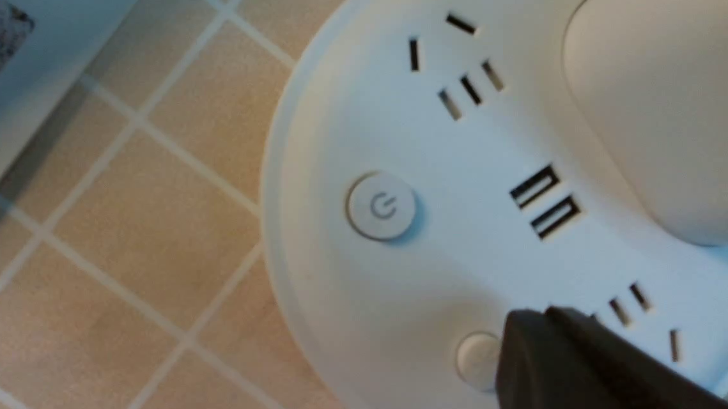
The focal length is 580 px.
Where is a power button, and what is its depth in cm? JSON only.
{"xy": [381, 206], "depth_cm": 12.8}
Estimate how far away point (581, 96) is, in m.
0.131
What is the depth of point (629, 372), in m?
0.093
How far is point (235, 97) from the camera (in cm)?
15.7
